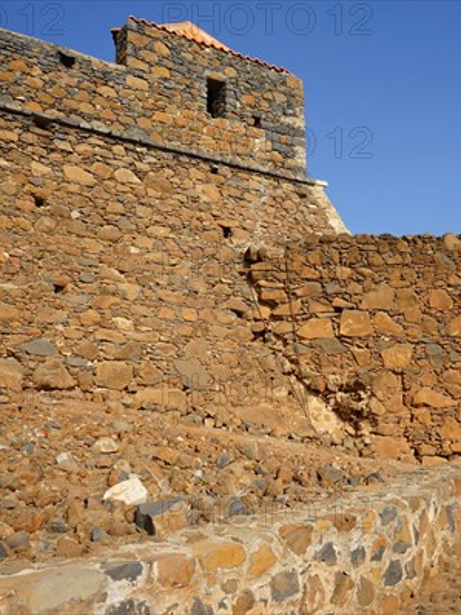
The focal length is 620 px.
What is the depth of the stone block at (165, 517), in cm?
332.4
